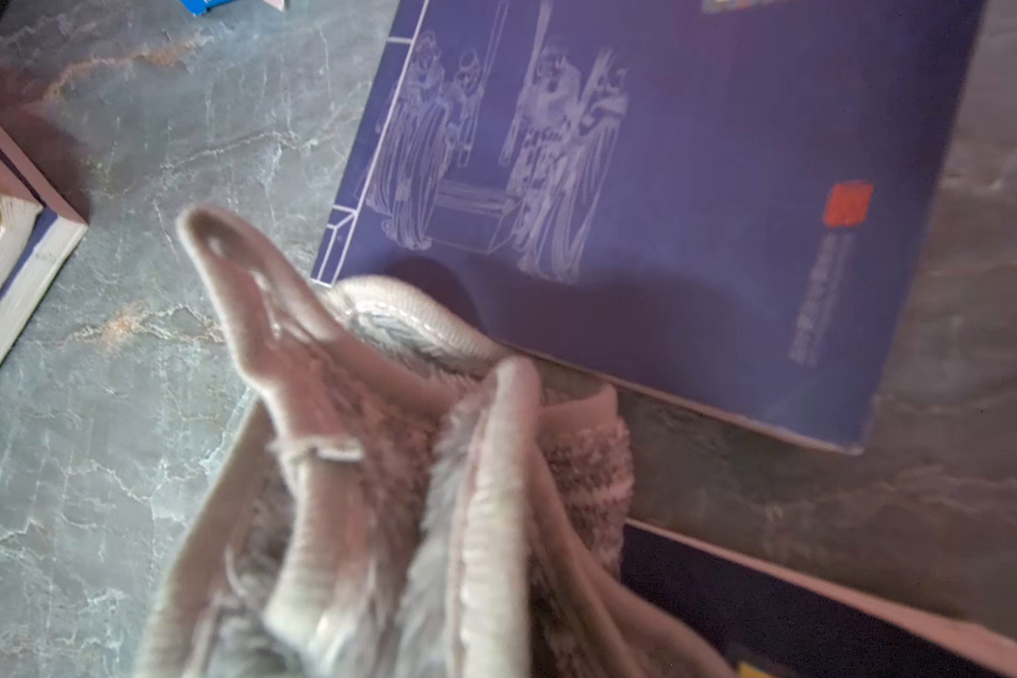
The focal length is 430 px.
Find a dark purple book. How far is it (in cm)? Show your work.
Pixel: (644, 169)
Opposite edges: (382, 58), (927, 217)
Apparent span = √((927 − 382)² + (217 − 58)²) = 568 px
True span ≈ 13.1 cm
Depth = focal length × true span / apparent span = 430 × 13.1 / 568 = 9.9 cm
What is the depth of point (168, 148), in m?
0.16
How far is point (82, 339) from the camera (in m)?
0.16
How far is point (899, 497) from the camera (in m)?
0.09
